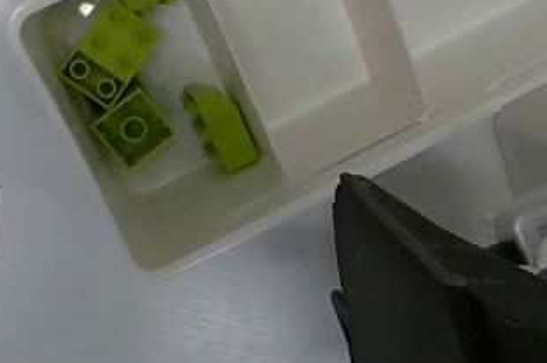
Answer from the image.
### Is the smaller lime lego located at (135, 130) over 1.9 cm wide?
yes

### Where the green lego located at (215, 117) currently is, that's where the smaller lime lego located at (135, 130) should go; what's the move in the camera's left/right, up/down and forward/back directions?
right by 4.2 cm / up by 0.6 cm / forward by 1.0 cm

